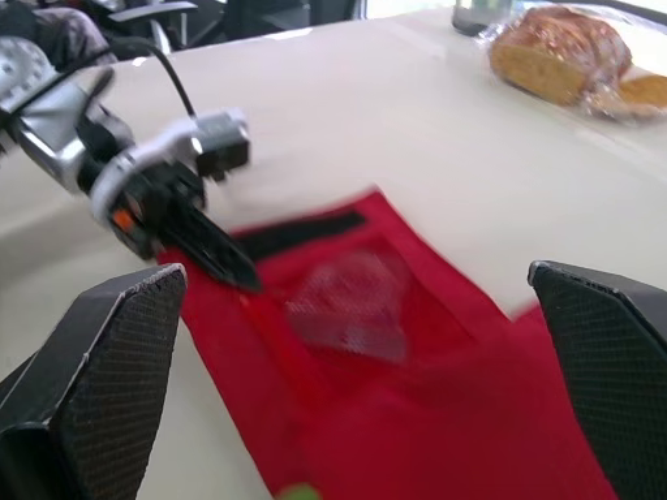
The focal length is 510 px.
point [73, 488] distance to camera: 5.8 centimetres
depth at point [597, 26]: 53.9 centimetres
point [70, 173] camera depth: 32.8 centimetres
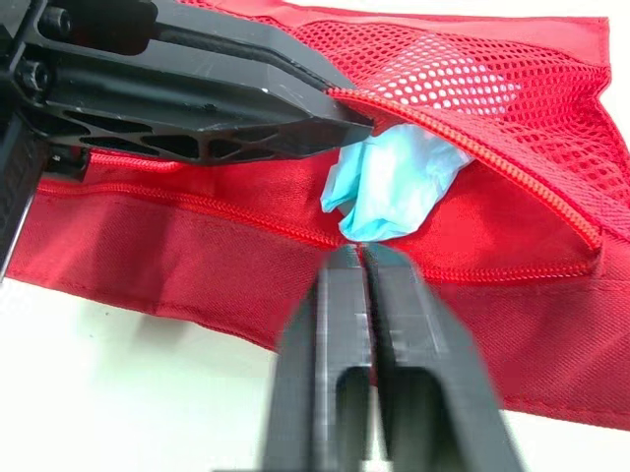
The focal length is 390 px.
point [380, 402] distance to camera: 6.4 centimetres
depth at point [169, 189]: 13.2 centimetres
point [363, 190] camera depth: 11.3 centimetres
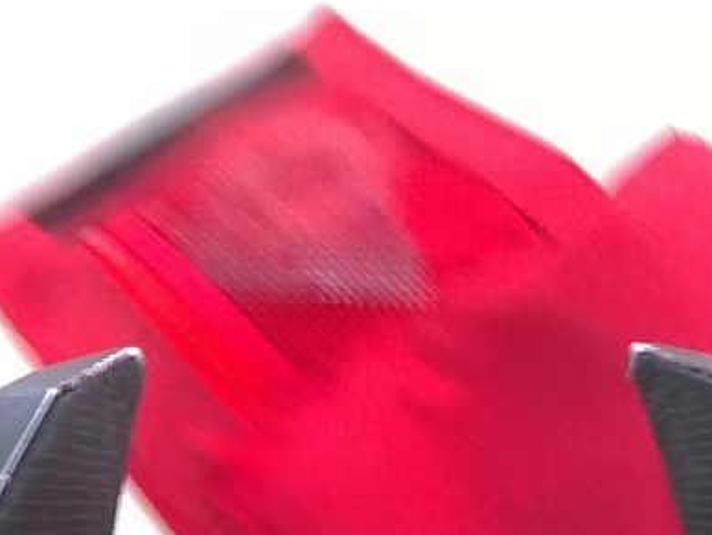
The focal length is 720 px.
point [103, 458] distance to camera: 8.2 centimetres
depth at point [282, 37]: 31.0 centimetres
point [692, 421] camera depth: 8.7 centimetres
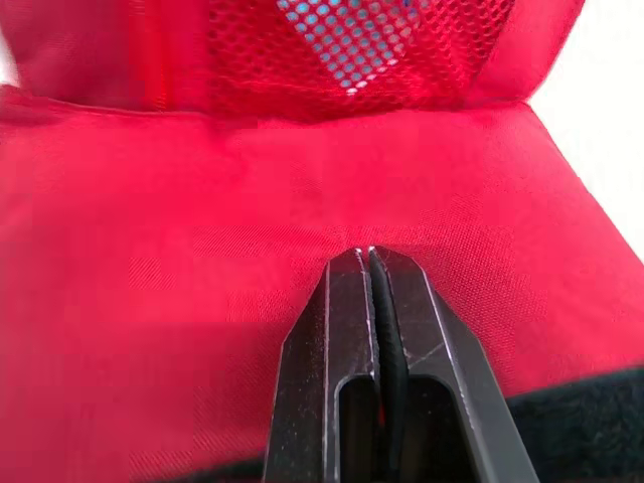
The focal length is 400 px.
point [473, 55] distance to camera: 12.4 centimetres
depth at point [258, 171]: 11.3 centimetres
point [310, 314] camera depth: 6.9 centimetres
